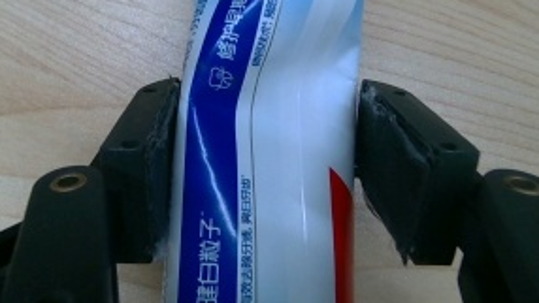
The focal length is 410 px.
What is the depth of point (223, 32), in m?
0.081
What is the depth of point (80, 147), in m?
0.112
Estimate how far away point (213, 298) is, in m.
0.077
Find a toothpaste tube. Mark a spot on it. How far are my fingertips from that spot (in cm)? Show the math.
Where the fingertips would meet: at (269, 121), depth ~ 11.2 cm
Toothpaste tube: at (261, 241), depth ~ 8.0 cm
Ahead = object depth - fingertip depth = 8.0 - 11.2 = -3.2 cm
Right of the fingertips ~ -0.4 cm
Down from the fingertips ~ 2.2 cm
Total distance = sqrt(ahead**2 + right**2 + down**2) = sqrt((-3.2)**2 + (-0.4)**2 + 2.2**2) = 3.9 cm
